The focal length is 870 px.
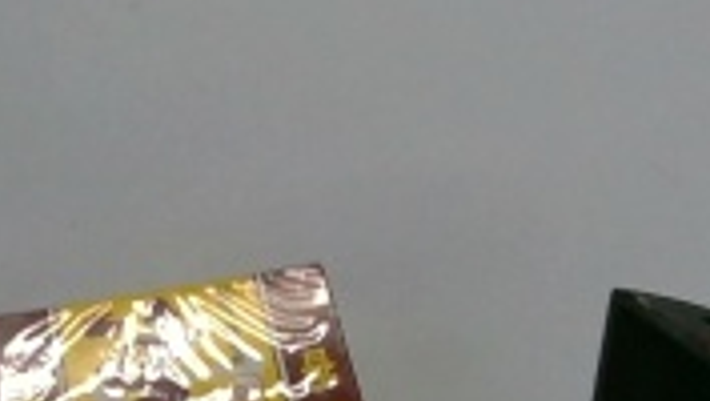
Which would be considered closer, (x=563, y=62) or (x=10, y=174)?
(x=10, y=174)

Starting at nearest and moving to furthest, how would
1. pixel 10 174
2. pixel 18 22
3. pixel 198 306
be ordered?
pixel 198 306 → pixel 10 174 → pixel 18 22

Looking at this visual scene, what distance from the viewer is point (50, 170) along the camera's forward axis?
185 mm

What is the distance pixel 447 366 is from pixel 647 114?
8.2 centimetres

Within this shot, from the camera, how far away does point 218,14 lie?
0.22 metres

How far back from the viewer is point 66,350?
14.0cm

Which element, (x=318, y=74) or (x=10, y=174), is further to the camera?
(x=318, y=74)

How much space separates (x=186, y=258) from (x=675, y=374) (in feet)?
0.36

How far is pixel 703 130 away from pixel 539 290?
2.38 inches

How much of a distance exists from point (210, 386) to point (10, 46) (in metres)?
0.11

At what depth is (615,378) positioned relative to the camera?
0.329 feet

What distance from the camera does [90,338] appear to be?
142mm

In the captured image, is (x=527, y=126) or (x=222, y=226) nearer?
(x=222, y=226)

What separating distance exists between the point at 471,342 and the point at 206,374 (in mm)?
60

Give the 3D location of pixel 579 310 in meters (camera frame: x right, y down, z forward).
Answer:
(0.044, 0.023, 0.188)

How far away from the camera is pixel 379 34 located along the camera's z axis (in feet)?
0.72

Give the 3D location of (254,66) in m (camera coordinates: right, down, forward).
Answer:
(-0.024, -0.031, 0.209)

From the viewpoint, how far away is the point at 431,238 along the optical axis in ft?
0.63

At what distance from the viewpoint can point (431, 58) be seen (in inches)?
8.59

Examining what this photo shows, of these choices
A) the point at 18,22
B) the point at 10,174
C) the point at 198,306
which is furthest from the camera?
the point at 18,22

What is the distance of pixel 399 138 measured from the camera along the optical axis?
0.20 metres

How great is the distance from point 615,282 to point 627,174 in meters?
0.03

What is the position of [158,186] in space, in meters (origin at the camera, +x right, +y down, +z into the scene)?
(-0.043, -0.003, 0.187)
